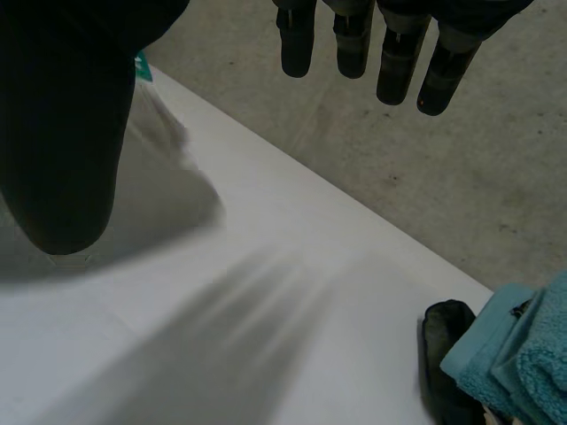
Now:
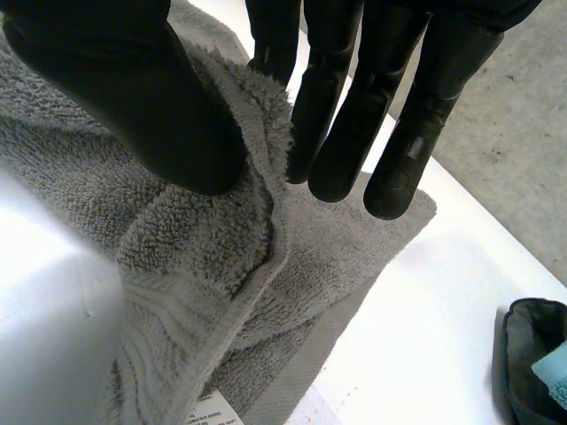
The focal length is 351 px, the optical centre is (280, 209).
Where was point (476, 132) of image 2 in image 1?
[372, 164]
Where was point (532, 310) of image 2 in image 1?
[442, 312]
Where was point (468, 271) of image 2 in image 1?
[387, 290]
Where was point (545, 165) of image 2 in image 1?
[432, 181]
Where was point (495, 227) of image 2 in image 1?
[408, 242]
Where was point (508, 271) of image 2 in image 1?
[424, 280]
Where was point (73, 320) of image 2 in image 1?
out of view
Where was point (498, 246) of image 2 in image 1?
[412, 260]
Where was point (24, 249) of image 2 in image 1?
out of view
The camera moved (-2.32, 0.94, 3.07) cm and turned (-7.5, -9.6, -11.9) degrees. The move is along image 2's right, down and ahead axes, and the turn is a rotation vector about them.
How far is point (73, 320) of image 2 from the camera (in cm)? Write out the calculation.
Same point in image 1: out of view, so can't triangulate
Depth ≈ 14.6 cm
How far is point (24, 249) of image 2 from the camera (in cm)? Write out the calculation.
Same point in image 1: out of view, so can't triangulate
Depth ≈ 15.4 cm
